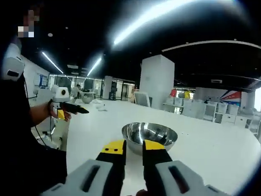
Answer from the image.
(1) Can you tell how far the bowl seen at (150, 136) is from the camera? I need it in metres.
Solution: Close to 0.327 metres.
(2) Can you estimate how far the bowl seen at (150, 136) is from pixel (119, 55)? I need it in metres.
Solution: Roughly 4.221 metres in a straight line.
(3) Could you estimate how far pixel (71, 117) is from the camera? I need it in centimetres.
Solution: 54.8 centimetres, roughly.
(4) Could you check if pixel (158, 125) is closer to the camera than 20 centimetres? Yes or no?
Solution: no
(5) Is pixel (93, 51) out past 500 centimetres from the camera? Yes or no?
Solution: no
